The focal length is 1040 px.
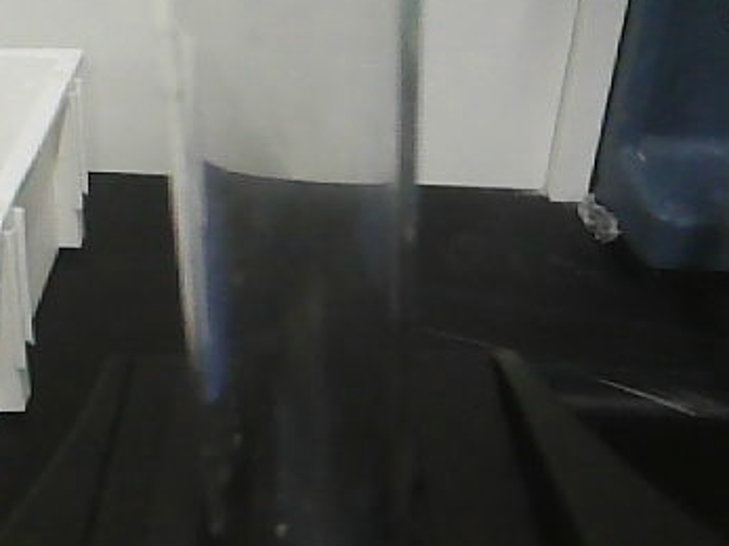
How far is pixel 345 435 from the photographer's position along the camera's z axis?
0.300ft

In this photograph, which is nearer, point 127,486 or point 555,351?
point 127,486

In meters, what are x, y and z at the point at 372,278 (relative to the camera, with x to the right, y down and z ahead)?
(0.001, 0.000, 0.089)

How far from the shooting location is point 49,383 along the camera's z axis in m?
0.50

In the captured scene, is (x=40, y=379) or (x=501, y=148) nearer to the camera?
(x=40, y=379)

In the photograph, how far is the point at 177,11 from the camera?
0.08 metres

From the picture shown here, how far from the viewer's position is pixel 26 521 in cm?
8.5

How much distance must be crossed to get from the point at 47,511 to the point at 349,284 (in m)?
0.03

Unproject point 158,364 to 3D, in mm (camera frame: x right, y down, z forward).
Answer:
(-21, 9, 107)

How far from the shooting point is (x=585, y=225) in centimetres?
65.8

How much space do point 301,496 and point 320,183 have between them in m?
0.03

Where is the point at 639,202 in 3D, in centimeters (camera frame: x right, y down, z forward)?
(15.6, -4.0, 60.0)

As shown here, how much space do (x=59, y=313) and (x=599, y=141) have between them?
13.54 inches

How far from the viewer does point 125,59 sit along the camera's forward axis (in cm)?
63.2

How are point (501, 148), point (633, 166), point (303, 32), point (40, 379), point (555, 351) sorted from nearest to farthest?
point (303, 32)
point (40, 379)
point (555, 351)
point (633, 166)
point (501, 148)

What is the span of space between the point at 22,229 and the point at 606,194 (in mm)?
359

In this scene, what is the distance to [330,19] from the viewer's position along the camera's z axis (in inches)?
3.19

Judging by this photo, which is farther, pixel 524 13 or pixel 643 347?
pixel 524 13

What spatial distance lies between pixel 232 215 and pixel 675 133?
594 mm

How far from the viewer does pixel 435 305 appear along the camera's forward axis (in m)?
0.58

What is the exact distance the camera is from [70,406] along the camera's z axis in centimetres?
49.1

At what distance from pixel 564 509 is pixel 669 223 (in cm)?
52.0

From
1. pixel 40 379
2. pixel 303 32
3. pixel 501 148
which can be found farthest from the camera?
pixel 501 148
